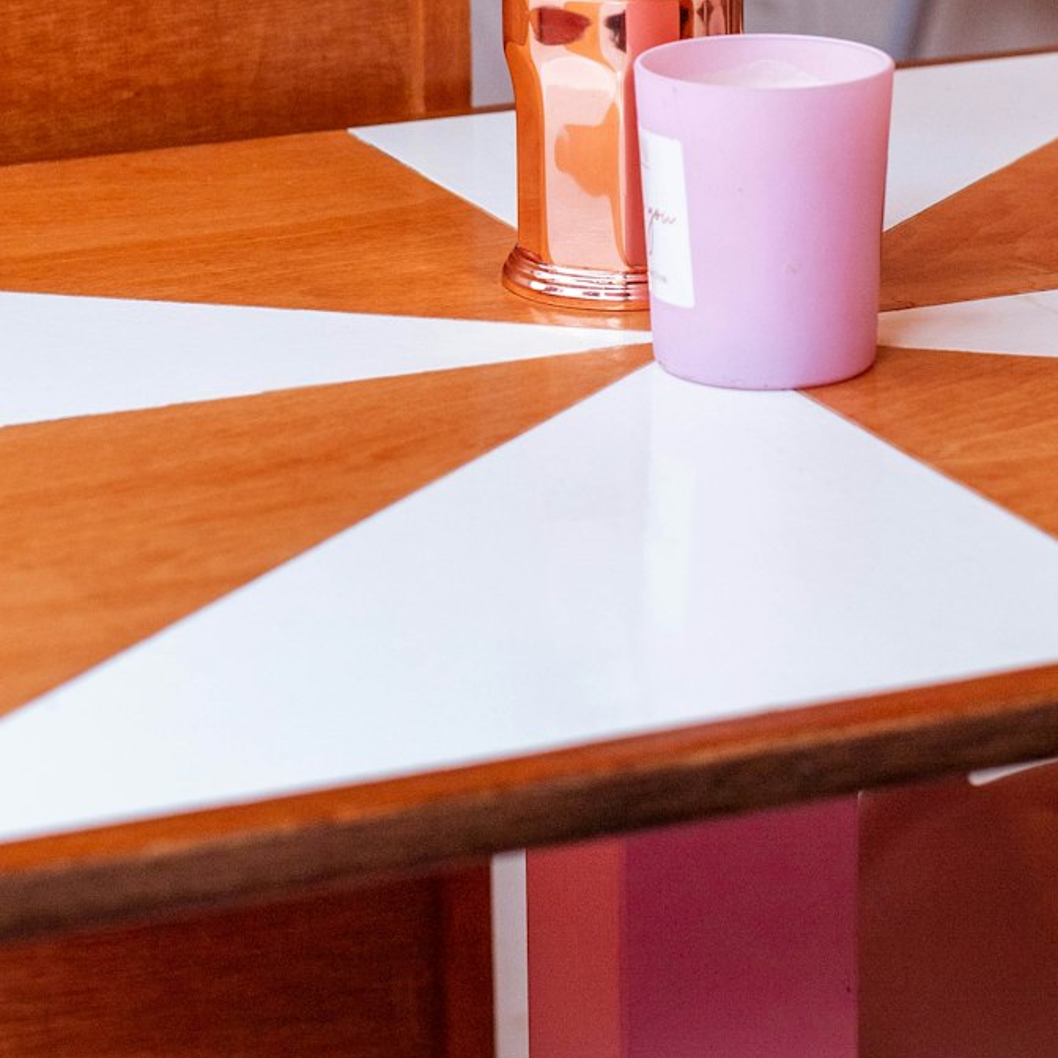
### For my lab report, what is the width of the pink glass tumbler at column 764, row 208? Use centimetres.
I'd say 7.6 cm.

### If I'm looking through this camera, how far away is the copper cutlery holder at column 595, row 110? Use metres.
The depth is 1.419 m.

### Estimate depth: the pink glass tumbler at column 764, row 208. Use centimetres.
Its depth is about 132.1 cm.

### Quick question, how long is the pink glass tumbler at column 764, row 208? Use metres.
Probably 0.111 m.

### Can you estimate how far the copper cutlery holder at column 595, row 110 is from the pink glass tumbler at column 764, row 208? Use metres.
Around 0.120 m.

